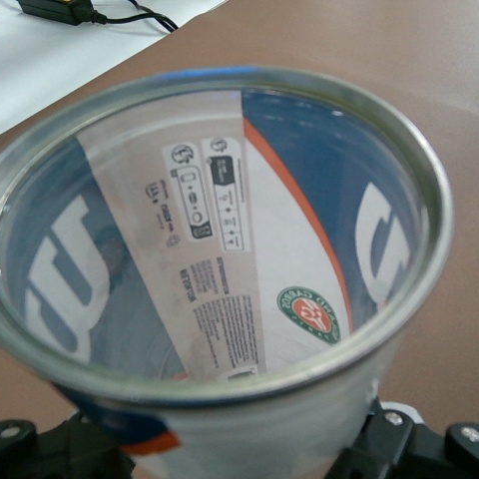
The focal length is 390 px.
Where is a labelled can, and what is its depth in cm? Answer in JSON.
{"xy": [206, 249], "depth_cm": 16.2}
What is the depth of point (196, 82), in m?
0.129
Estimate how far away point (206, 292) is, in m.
0.174
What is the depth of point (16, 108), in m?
0.425
